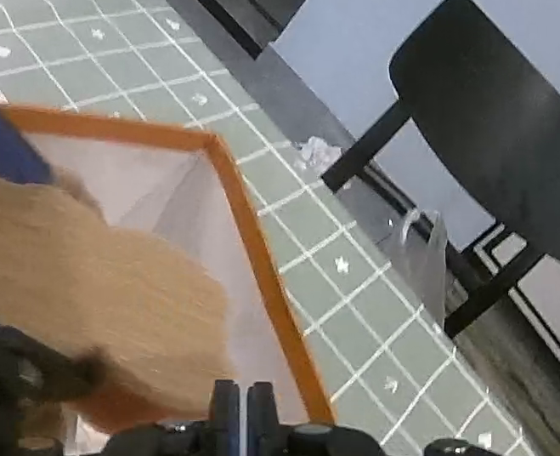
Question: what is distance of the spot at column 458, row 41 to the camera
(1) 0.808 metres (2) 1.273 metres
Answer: 1

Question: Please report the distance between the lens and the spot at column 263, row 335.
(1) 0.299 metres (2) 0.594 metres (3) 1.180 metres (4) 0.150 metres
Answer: 1

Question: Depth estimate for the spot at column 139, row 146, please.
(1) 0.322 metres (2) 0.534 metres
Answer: 1

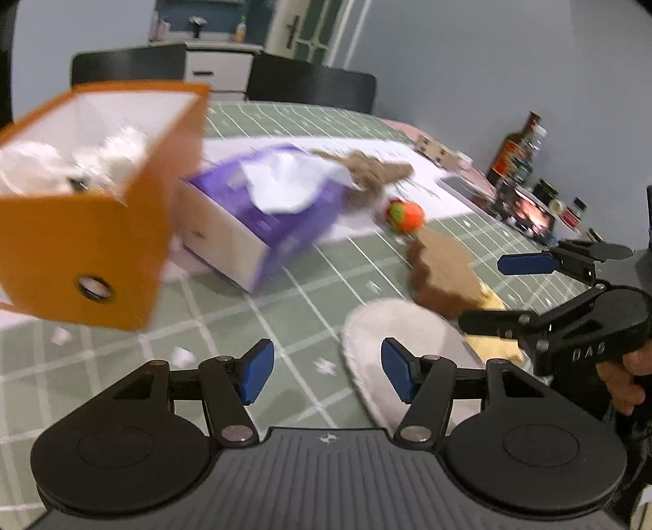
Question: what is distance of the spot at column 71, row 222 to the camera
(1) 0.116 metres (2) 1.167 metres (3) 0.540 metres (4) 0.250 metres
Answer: 1

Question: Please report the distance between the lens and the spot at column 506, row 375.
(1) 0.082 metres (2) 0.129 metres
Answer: 1

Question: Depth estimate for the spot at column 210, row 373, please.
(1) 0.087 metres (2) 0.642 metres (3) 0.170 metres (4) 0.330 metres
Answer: 1

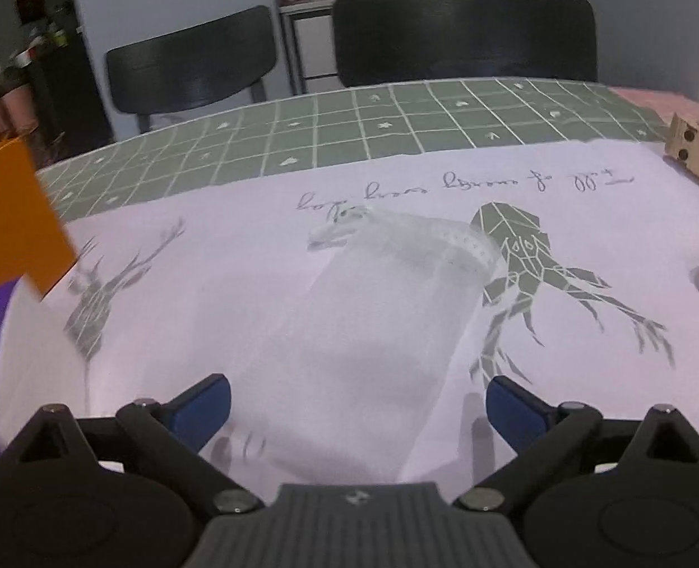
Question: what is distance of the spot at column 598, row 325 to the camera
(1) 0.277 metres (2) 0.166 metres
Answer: 2

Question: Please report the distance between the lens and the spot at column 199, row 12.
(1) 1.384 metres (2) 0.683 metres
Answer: 1

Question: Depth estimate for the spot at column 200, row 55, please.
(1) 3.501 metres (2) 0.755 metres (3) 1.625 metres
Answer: 2

